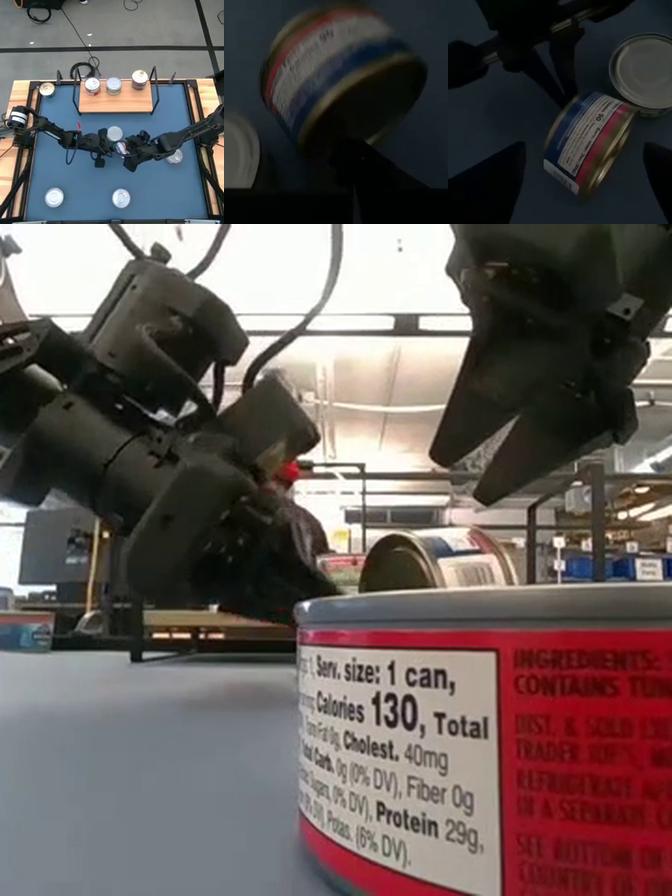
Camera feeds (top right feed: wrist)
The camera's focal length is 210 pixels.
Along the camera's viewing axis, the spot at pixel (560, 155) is 14.6 centimeters out.
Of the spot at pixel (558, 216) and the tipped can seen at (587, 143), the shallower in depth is the tipped can seen at (587, 143).
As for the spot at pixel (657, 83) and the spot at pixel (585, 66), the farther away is the spot at pixel (585, 66).
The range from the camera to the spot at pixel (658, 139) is 20.9 centimeters.
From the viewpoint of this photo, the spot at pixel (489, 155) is 22.6 centimeters away.
